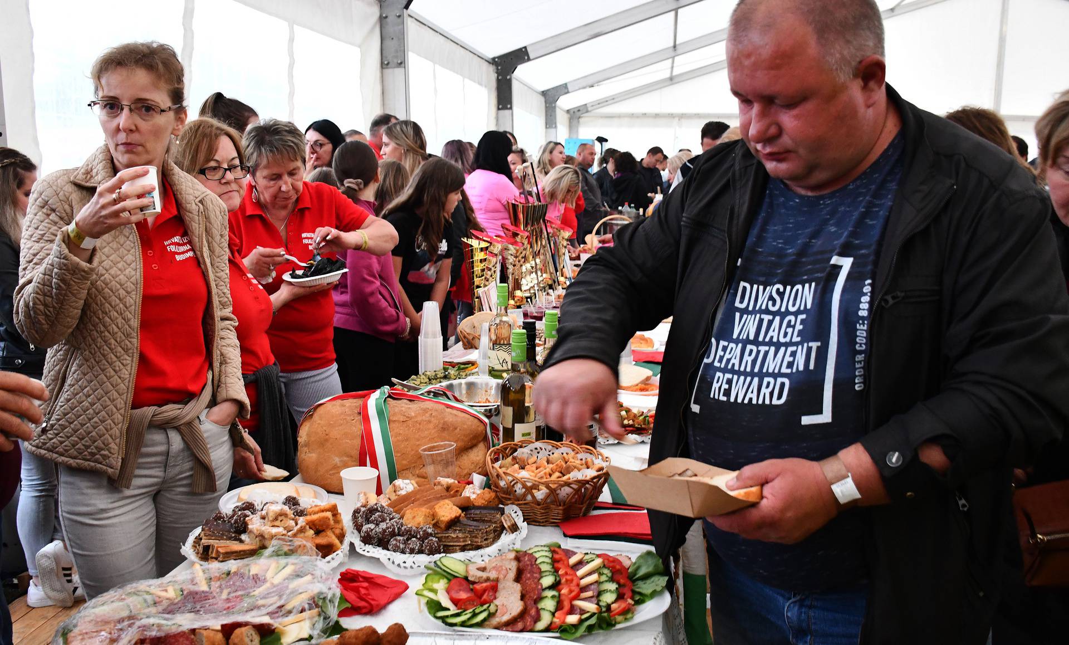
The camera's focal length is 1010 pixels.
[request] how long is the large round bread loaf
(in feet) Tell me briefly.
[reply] 1.3 ft, roughly.
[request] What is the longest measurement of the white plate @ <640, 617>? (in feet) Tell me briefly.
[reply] Best guess, 1.3 ft.
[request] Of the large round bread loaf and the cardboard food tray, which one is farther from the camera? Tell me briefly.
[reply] The large round bread loaf is the more distant one.
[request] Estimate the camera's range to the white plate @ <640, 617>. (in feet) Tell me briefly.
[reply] It's roughly 5.2 ft from the lens.
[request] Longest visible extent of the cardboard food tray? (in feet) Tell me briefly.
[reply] It's 0.7 ft long.
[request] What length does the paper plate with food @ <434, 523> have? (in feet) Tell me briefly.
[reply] My estimate is 1.0 ft.
